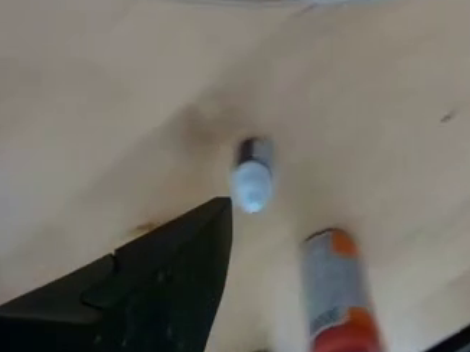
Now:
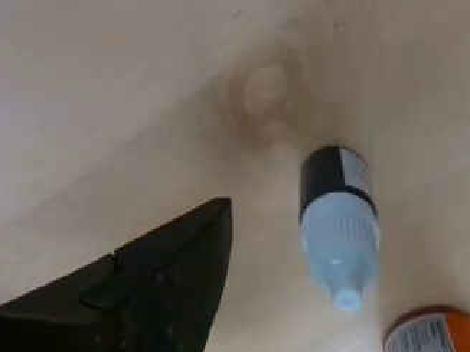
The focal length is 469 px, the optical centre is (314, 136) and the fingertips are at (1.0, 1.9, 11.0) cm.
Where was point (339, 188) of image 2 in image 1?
[251, 159]
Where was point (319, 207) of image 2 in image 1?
[241, 167]
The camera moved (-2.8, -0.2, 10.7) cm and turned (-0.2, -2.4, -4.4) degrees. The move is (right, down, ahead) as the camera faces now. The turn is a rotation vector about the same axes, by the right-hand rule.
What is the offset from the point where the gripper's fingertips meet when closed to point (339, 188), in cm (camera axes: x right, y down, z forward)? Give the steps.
In image 1: (251, 159)
Lens distortion: small
Corrected for the turn = (251, 159) rotated by (0.2, 2.4, 4.4) degrees = (269, 153)
Parallax in x = 269 - 339 = -70 px
Pixels from centre = 269 - 314 = -45 px
Depth = (focal length × move right - pixels from centre × move ahead) / parallax = (469 × (-2.8) - (-45) × 10.7) / (-70) = (-1313.2 - (-481.5)) / (-70) = -831.7 / (-70) = 11.9 cm
Right of the camera = (x - centre x) × depth / focal length = (339 - 314) × 11.9 / 469 = 0.6 cm
Down from the camera = (y - centre y) × depth / focal length = (188 - 136) × 11.9 / 469 = 1.3 cm
From the fingertips = (right, down, depth) - fingertips = (0.6, 1.3, 11.9) - (1.0, 1.9, 11.0) = (-0.4, -0.6, 0.9) cm
If I closed now, would that point be between the fingertips? maybe
